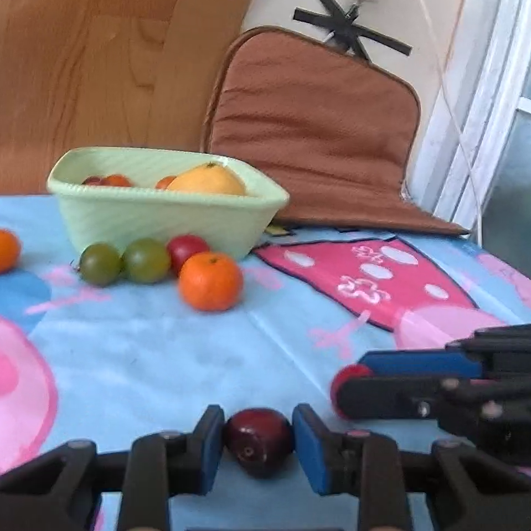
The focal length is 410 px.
Suppose a person claims the large yellow fruit near column 207, row 180 is closer to the lens than the dark red cherry tomato near column 258, row 442. Is that person right or wrong? Wrong
If the robot must leave behind whichever item appears nearer the bottom of the photo, which of the large yellow fruit near column 207, row 180 or the mandarin near column 210, row 280 does it take? The large yellow fruit
Suppose you skip the dark red cherry tomato near column 258, row 442 except when it is nearer the camera than the large yellow fruit near column 207, row 180. Do you skip the dark red cherry tomato near column 258, row 442? No
